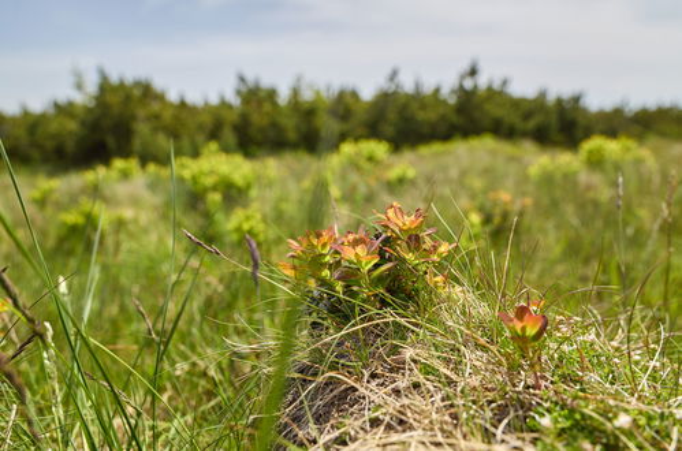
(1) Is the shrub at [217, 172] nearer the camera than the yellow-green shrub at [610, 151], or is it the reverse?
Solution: The shrub.
